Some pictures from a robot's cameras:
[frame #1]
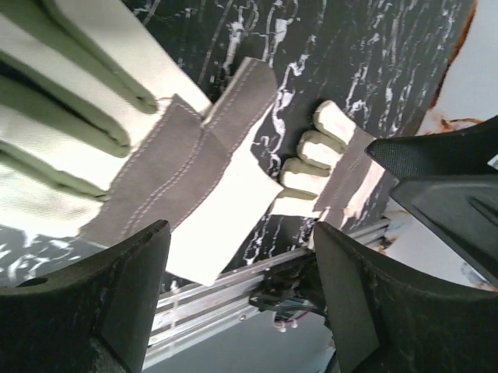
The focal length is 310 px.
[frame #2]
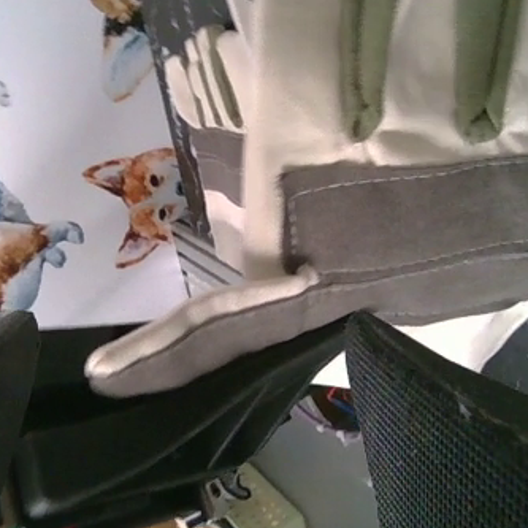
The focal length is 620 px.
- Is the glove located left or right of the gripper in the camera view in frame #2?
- right
